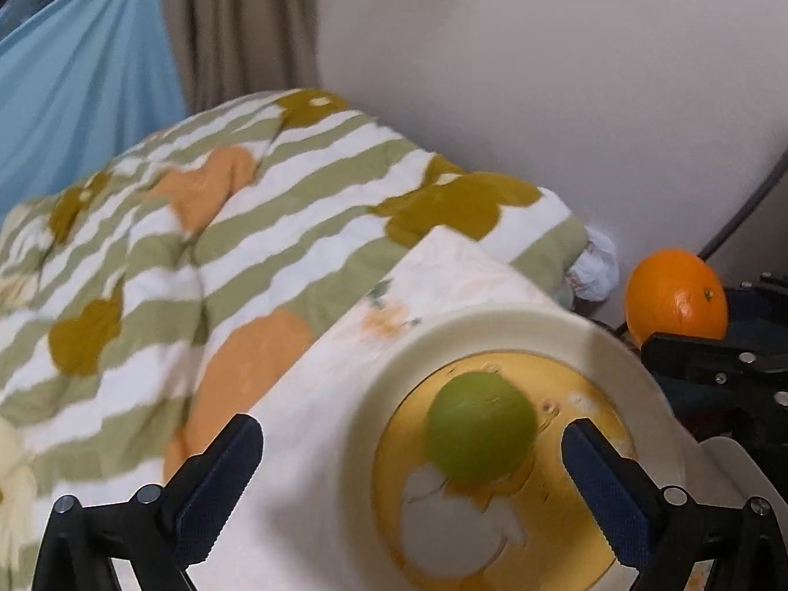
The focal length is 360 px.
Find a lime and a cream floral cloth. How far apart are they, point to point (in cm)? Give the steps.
Lime: at (479, 426), depth ≈ 15.1 cm
Cream floral cloth: at (312, 542), depth ≈ 15.7 cm
Difference in the image plane ≈ 11.0 cm
Depth difference = 15.7 - 15.1 = 0.6 cm
Distance = sqrt(difference in the image plane^2 + depth difference^2) = sqrt(11.0^2 + 0.6^2) = 11.0 cm
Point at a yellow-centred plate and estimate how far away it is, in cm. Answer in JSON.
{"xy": [394, 571], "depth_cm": 14.0}
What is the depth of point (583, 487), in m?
0.09
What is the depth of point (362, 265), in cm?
42.5
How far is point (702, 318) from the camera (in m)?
0.11
